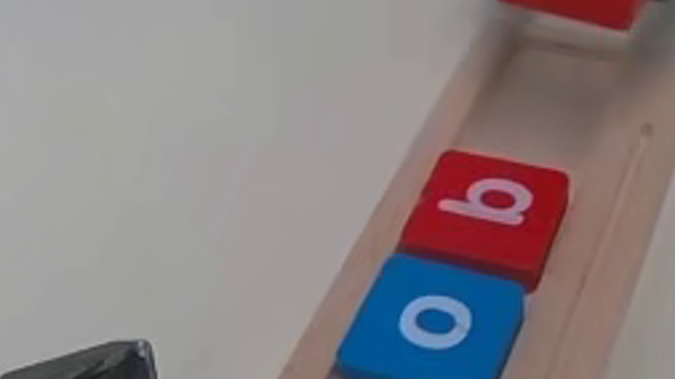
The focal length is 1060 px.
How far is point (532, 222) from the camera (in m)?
0.223
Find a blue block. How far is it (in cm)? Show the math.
Position in the image: (430, 340)
Opposite edges: (358, 311), (504, 360)
Span in pixels = √((504 - 358)² + (360 - 311)²) = 154 px
True span ≈ 3.1 cm
Distance = focal length × true span / span in pixels = 1060 × 3.1 / 154 = 21.3 cm
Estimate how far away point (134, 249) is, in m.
0.238
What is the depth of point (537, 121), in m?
0.255
